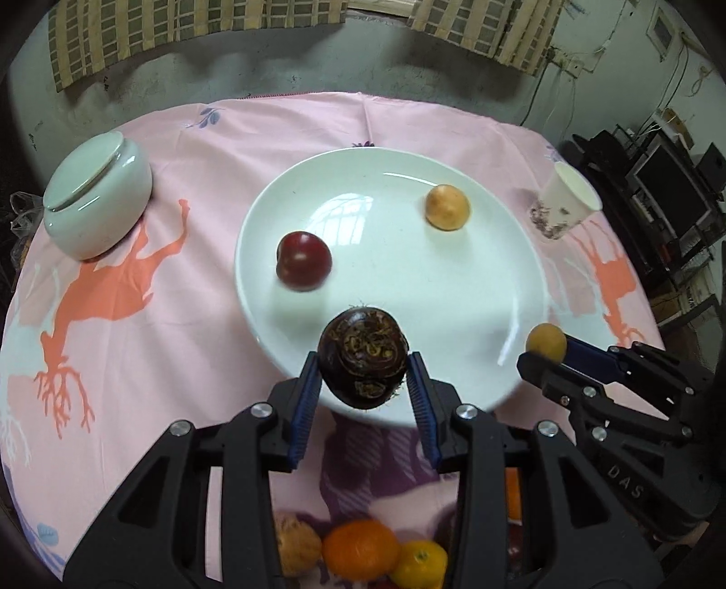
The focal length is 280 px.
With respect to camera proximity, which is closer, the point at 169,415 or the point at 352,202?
the point at 169,415

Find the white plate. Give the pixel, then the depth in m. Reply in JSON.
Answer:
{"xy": [408, 290], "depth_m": 0.218}

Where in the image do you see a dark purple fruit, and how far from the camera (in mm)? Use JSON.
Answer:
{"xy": [361, 357], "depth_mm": 106}

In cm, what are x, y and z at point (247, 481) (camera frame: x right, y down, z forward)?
(-2.6, 4.3, 4.7)

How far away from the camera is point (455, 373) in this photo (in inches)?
7.38

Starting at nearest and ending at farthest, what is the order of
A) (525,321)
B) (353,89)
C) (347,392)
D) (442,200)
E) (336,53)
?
(347,392)
(525,321)
(442,200)
(336,53)
(353,89)

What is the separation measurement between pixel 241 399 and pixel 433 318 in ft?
0.493

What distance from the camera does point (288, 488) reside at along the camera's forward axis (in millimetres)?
137

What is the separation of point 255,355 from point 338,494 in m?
0.108

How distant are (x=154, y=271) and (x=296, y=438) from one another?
204 mm

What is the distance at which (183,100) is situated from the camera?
581mm

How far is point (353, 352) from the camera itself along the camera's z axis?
10.6cm

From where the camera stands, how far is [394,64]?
2.126 feet

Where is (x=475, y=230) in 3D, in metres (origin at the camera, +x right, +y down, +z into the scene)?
(0.113, -0.058, 0.260)

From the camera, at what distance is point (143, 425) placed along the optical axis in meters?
0.132

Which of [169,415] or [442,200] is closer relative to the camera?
[169,415]

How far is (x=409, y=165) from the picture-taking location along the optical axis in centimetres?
26.6

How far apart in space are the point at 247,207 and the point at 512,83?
1.039 m

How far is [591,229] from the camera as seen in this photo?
308 millimetres
